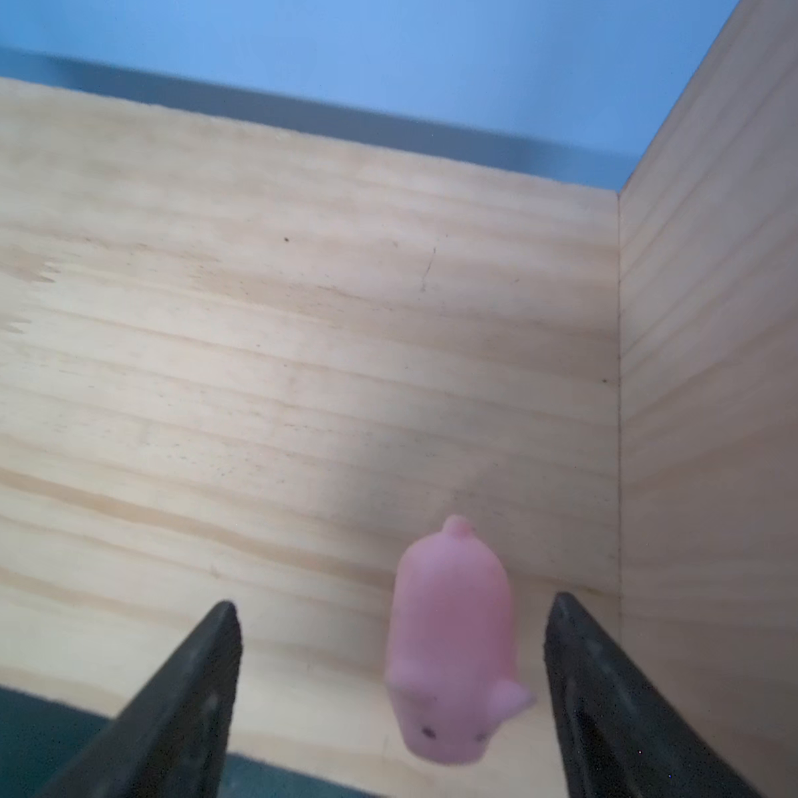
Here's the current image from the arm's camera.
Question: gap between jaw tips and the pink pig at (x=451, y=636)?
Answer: Distance is 1.7 cm.

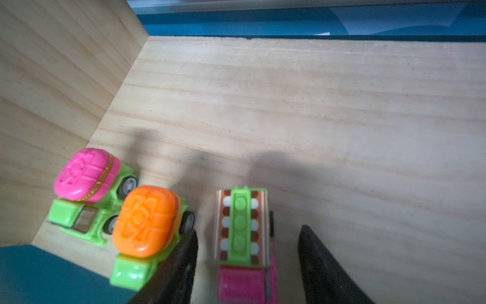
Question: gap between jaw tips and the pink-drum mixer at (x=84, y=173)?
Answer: Distance is 9.5 cm.

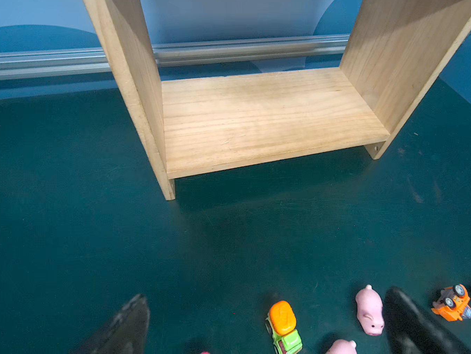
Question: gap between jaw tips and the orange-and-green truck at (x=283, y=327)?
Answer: Distance is 19.8 cm.

